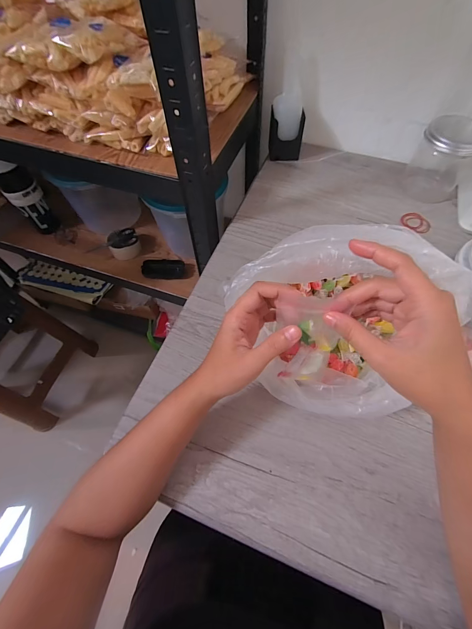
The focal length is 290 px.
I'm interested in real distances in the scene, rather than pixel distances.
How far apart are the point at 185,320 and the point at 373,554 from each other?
0.330m

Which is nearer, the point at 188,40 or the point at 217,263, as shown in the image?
the point at 188,40

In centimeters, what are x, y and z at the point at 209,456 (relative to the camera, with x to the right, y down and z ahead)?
(-2.9, 15.9, 32.6)

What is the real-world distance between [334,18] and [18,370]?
1.437 meters

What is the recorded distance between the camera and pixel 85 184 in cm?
79.0

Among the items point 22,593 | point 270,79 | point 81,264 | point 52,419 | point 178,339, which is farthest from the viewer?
point 52,419

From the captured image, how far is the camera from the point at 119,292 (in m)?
1.077

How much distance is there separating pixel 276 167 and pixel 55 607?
674mm

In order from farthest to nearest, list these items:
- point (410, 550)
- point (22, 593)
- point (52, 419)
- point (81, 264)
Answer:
point (52, 419), point (81, 264), point (410, 550), point (22, 593)

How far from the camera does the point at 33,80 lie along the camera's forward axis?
0.430 m

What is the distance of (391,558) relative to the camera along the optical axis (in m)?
0.278

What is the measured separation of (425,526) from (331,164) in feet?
1.954

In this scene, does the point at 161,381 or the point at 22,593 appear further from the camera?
the point at 161,381

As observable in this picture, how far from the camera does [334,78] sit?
524mm

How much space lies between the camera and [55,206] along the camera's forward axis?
0.869 metres

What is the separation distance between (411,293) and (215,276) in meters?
0.303

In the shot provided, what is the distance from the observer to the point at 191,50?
0.306m

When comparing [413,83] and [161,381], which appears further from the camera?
[413,83]

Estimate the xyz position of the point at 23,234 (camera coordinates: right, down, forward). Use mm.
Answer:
(-623, -233, 853)

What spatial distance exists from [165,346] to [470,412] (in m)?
0.323

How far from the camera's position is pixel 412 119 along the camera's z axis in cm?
52.3

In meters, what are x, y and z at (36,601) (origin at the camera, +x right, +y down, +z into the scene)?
(-0.149, 0.214, 0.218)

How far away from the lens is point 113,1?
1.322 feet
